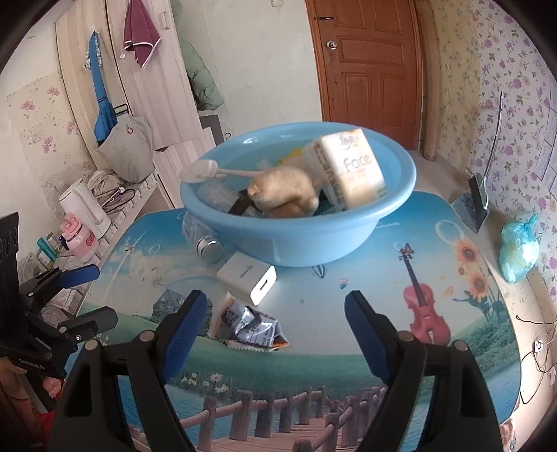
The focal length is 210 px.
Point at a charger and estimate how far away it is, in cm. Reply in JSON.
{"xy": [248, 278], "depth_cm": 18.8}
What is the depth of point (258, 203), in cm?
14.3
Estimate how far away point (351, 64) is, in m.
1.070
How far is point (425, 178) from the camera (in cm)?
118.7
